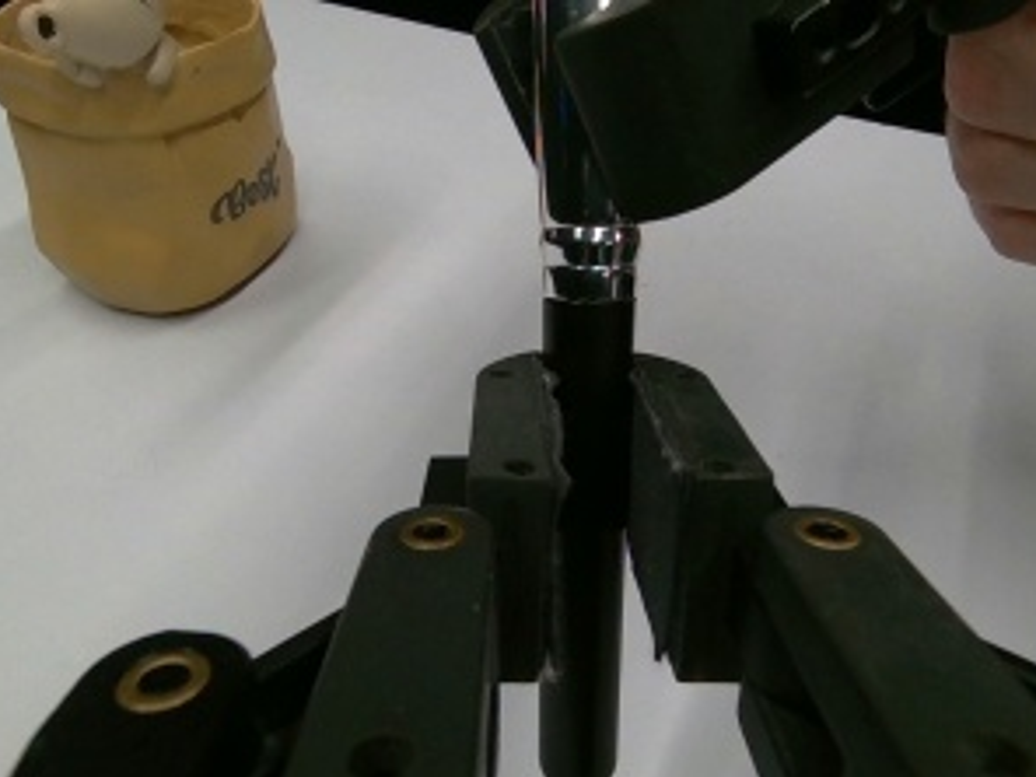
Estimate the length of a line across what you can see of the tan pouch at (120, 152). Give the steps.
True span ~ 7.5 cm
Endpoints: (22, 170), (281, 125)
Span in pixels = sqrt((281 - 22)**2 + (170 - 125)**2) = 263 px
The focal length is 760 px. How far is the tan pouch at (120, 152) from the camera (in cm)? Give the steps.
Depth = focal length * true span / span in pixels = 760 * 7.5 / 263 = 21.7 cm
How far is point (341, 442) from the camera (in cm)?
21.2
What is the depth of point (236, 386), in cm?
22.5
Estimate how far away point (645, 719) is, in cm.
16.3
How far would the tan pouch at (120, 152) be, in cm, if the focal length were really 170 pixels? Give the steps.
Depth = focal length * true span / span in pixels = 170 * 7.5 / 263 = 4.8 cm
